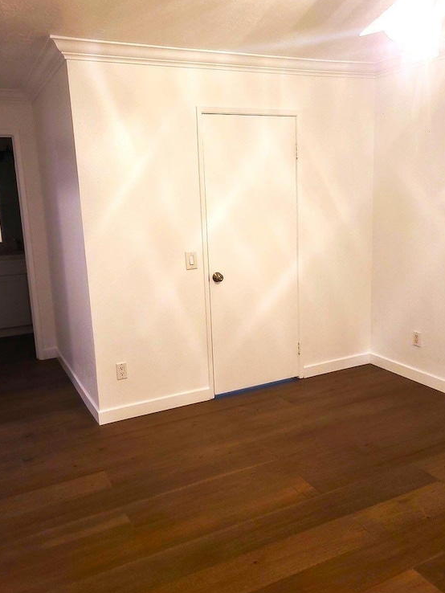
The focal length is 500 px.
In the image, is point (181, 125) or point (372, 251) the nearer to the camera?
point (181, 125)

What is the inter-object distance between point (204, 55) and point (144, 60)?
396mm

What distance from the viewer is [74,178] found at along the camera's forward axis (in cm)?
314

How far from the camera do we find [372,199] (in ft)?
13.1

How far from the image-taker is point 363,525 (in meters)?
2.16

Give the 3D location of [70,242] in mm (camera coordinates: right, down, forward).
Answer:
(-1090, -389, 3561)

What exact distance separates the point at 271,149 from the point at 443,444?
2.22m

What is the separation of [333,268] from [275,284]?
56cm

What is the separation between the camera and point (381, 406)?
3362 millimetres

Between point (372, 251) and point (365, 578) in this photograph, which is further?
point (372, 251)

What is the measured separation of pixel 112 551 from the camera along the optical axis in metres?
2.09

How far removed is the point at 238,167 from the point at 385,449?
6.70 ft

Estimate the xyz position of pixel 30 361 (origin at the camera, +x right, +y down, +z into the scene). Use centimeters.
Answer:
(-183, 62, 476)

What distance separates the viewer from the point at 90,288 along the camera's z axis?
3134 millimetres

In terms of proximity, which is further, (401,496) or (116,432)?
(116,432)

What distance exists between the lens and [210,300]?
349 centimetres

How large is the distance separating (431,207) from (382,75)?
1116 mm

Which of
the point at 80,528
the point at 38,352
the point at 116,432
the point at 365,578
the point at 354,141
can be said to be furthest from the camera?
the point at 38,352

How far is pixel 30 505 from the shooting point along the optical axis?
2.44m

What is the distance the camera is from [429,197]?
3.47 m

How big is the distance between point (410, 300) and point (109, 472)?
2464 millimetres

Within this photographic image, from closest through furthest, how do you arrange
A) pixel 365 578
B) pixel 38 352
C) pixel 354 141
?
pixel 365 578 < pixel 354 141 < pixel 38 352

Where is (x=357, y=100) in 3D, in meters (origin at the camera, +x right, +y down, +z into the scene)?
(1.04, -1.51, 3.81)
